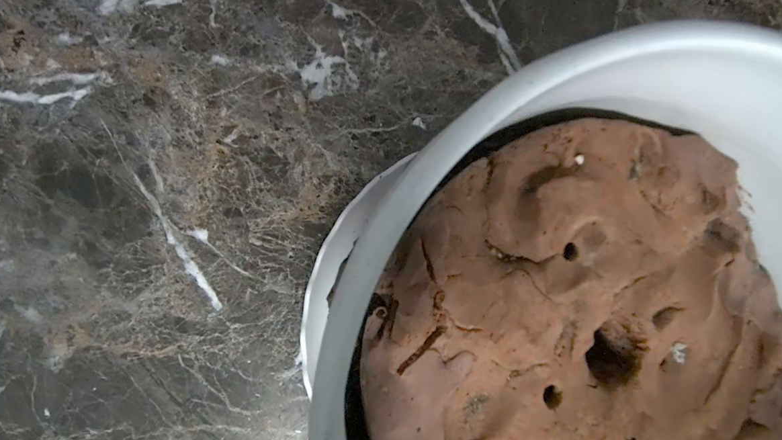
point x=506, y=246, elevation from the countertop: 5.2 inches
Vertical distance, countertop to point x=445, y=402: 5.1 inches
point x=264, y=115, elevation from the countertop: 0.0 inches
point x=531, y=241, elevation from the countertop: 5.3 inches
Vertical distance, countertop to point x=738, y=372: 5.1 inches
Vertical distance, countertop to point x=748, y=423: 5.0 inches
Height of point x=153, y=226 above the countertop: 0.0 inches
